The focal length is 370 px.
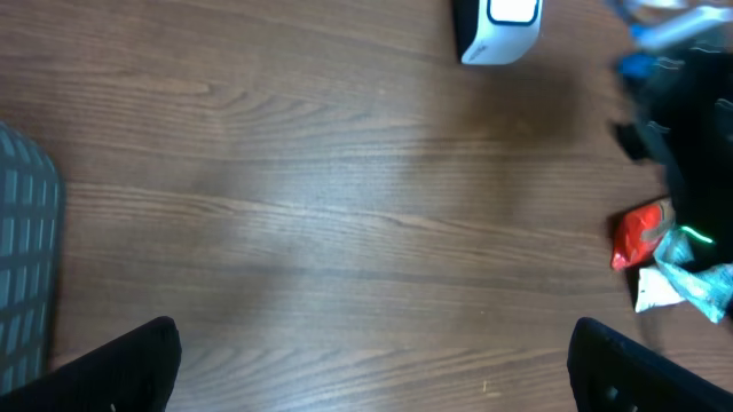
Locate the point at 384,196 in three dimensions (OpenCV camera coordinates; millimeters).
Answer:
(18, -13, 459)

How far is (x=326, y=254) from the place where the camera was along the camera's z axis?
0.435m

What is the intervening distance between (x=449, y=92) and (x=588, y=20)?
0.917 ft

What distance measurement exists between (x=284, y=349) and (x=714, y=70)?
1.458 feet

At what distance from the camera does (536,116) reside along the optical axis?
0.531 m

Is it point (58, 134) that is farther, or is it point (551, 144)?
point (551, 144)

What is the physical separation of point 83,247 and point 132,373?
375 mm

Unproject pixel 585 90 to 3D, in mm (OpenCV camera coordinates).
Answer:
(328, -176, 560)

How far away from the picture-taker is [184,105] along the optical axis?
0.402 meters

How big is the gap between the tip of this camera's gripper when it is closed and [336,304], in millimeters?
351

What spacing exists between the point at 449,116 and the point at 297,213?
236 millimetres

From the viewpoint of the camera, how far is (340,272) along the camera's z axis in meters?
0.438

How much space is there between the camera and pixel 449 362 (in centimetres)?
47.0

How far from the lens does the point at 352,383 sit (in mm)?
434

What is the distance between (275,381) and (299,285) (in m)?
0.108

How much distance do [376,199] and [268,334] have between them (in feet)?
0.649

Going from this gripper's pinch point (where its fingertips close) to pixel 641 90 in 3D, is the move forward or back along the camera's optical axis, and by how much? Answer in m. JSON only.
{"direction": "forward", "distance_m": 0.168}

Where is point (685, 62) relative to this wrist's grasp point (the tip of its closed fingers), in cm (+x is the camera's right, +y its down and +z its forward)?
(21.1, -13.0, 15.0)

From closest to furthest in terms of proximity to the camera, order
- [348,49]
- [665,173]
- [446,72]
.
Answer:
[665,173]
[348,49]
[446,72]

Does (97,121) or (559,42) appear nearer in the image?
(97,121)

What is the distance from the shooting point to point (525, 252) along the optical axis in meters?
0.511

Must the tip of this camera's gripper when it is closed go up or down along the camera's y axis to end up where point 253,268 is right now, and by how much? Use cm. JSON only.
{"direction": "down", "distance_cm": 3.5}

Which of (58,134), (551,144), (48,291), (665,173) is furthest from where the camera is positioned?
(551,144)

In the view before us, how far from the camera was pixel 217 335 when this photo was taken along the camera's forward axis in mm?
397

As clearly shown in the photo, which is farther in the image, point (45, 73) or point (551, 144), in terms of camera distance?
point (551, 144)

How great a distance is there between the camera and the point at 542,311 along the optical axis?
514mm

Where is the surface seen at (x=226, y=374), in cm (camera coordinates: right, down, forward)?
(-15.4, 18.1, 39.8)
